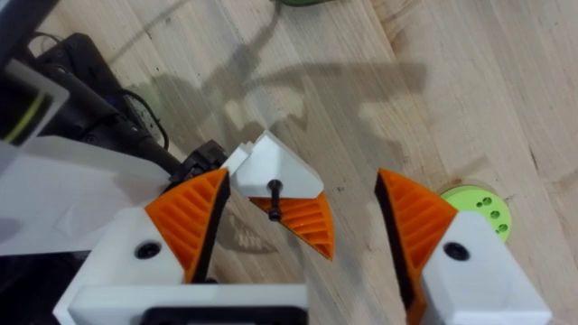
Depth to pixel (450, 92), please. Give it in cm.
35.4 centimeters.
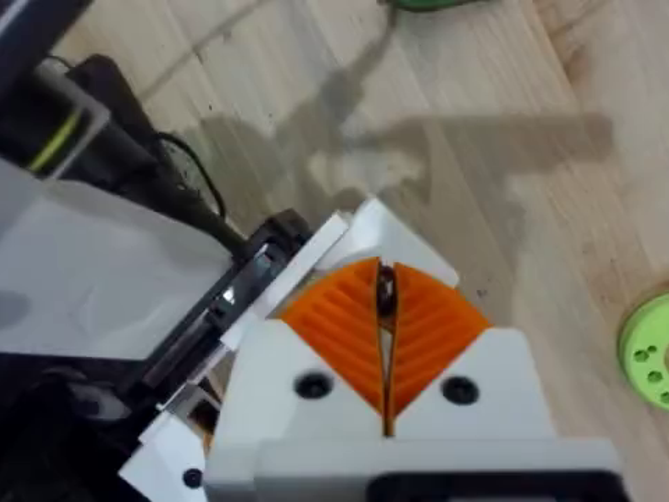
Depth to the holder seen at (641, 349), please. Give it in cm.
34.2 centimeters.
